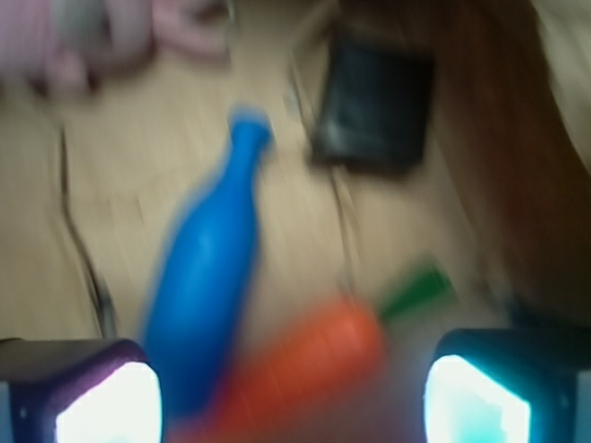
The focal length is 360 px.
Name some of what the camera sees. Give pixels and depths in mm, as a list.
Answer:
- blue bottle (206, 286): 122 mm

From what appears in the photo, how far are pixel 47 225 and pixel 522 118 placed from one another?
0.216 m

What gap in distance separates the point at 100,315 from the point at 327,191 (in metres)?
0.107

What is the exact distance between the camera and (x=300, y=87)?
0.157 meters

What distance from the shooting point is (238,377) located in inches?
5.45

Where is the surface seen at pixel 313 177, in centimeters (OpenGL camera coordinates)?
(0.8, 1.9, -15.5)

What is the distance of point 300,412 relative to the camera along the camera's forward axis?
14.3 centimetres

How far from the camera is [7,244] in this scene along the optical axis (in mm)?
138

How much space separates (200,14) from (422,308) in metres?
0.156

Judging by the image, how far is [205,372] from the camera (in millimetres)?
120

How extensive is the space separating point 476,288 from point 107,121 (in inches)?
6.91

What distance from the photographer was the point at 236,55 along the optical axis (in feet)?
0.513

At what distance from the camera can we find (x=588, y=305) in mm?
162

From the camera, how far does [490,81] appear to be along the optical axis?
166mm

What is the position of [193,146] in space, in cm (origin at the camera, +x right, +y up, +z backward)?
(-4.3, 3.2, -15.2)
